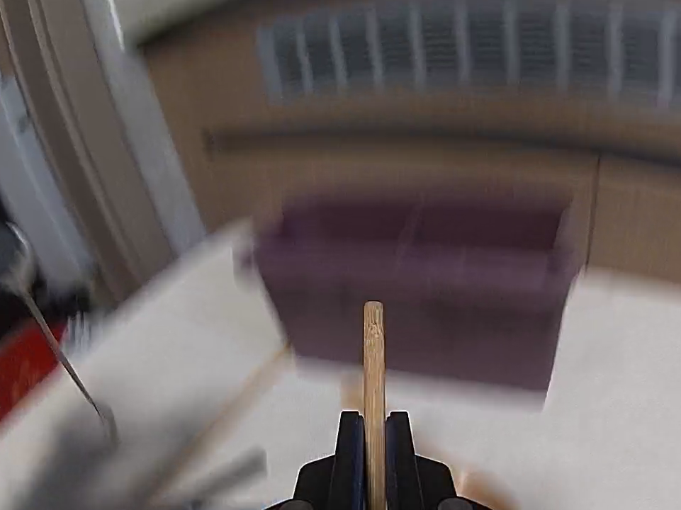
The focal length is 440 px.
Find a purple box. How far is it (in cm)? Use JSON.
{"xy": [418, 291], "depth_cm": 22.1}
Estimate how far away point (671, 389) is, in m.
0.23
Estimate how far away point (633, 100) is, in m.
0.24
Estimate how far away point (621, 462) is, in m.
0.21
